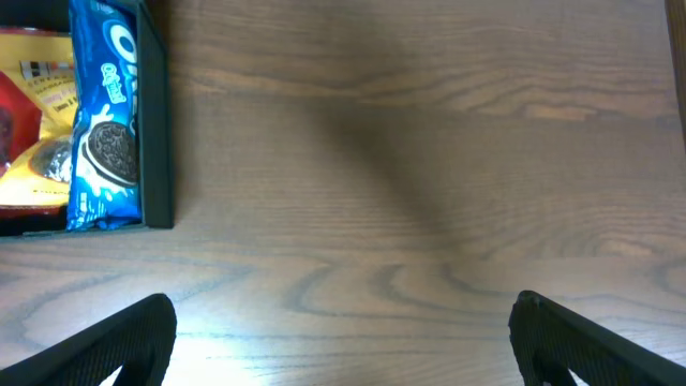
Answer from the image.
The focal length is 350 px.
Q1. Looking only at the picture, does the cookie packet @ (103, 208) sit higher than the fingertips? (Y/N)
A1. Y

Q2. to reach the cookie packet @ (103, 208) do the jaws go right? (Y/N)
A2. N

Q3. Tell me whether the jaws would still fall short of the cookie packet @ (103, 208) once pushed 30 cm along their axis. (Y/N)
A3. N

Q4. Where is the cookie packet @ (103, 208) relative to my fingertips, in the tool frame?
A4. 15.9 cm left; 3.6 cm down; 13.3 cm forward

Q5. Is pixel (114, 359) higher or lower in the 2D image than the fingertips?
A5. lower

